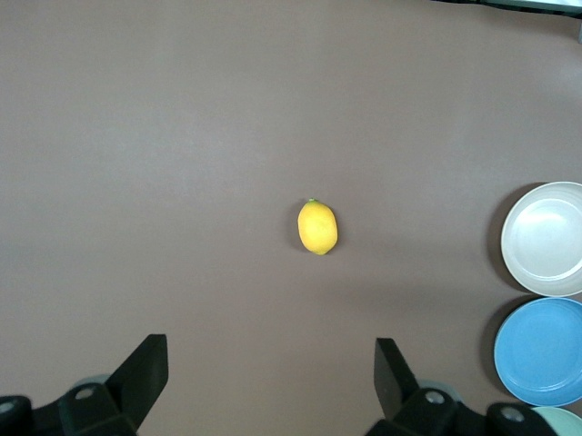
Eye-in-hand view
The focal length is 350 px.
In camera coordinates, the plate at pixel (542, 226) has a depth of 0.609 m.
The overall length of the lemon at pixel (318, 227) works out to 0.092 m.
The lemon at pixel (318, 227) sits 0.558 m from the camera.
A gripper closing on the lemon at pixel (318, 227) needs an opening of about 0.061 m.
